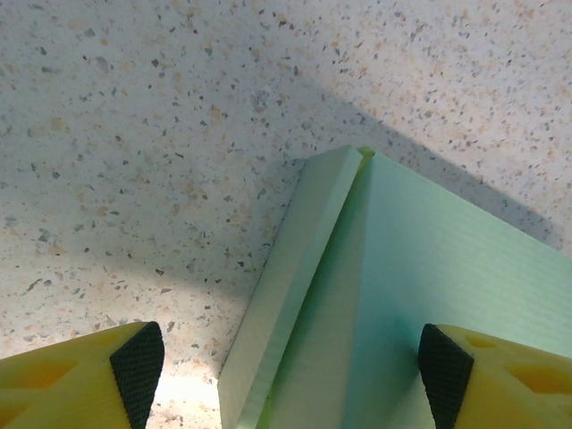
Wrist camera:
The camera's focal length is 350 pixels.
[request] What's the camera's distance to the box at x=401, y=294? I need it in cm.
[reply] The depth is 10.1 cm.
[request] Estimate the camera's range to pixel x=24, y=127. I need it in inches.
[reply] Estimated at 4.4 in.
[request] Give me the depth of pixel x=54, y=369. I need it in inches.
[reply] Maybe 2.8 in.
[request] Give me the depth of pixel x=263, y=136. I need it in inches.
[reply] Maybe 5.5 in.
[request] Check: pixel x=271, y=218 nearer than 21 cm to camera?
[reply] yes
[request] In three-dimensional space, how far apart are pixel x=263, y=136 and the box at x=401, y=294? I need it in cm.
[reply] Approximately 7.9 cm.
